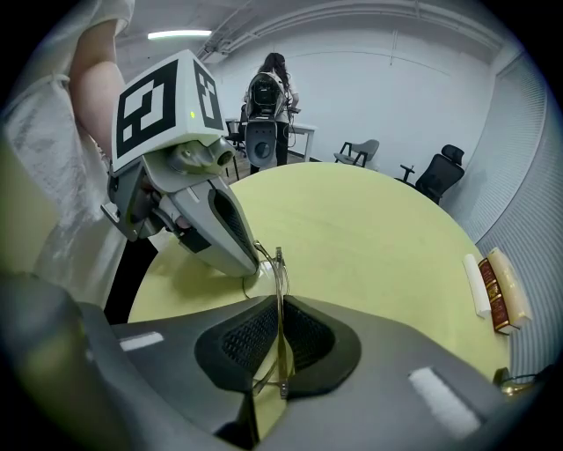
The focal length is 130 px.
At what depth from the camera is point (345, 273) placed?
162 mm

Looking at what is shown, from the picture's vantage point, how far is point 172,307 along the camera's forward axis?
0.365 feet

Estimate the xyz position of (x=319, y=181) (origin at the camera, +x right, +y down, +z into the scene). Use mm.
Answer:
(105, -130, 350)

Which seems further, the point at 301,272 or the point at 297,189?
the point at 297,189

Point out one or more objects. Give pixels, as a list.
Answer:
- glasses [278,269]

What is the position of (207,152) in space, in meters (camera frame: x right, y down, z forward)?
(-0.063, -0.063, 0.094)

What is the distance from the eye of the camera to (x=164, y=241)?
16.9 centimetres

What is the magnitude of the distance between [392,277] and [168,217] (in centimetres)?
27.6

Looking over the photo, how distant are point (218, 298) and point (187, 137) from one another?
0.492 feet

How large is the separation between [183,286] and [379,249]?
11.56 inches

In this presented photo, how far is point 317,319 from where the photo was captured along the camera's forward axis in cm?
6.5

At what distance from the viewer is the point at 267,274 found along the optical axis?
15.4cm

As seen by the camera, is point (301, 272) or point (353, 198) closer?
point (301, 272)

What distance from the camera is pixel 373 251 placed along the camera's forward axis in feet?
0.62

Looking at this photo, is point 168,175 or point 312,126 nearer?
point 168,175

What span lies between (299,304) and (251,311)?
37 millimetres

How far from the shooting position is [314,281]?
15.3cm

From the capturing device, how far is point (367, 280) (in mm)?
155
